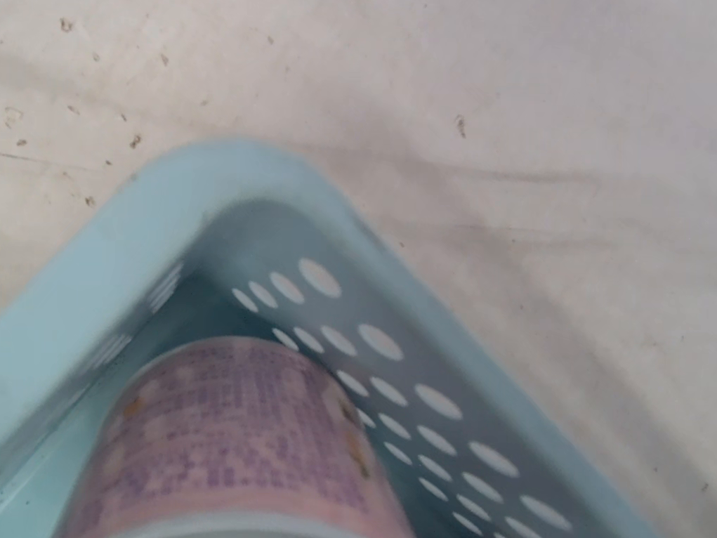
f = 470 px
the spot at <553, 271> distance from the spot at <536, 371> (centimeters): 3.4
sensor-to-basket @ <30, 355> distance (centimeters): 4.8
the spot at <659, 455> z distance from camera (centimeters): 21.1
